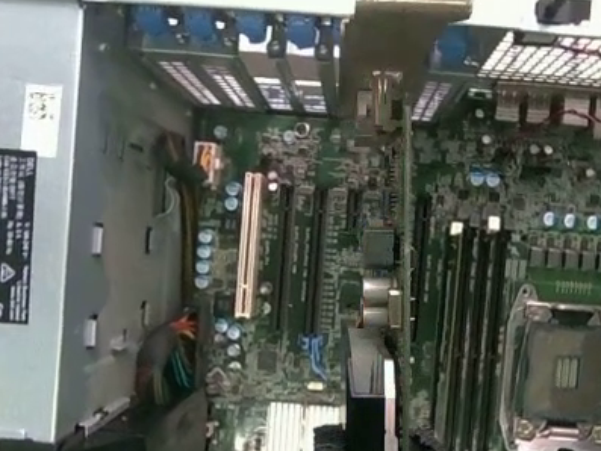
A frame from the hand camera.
Along the camera's viewing axis, the spot at pixel 454,245 is 347 mm out.
The spot at pixel 395,403 and the spot at pixel 121,114 sit about 194 mm from each other.
The estimated distance from the spot at pixel 562,330 to the spot at pixel 218,143 is 239 mm.
The distance between the lens and the spot at pixel 395,403 is 130 mm.
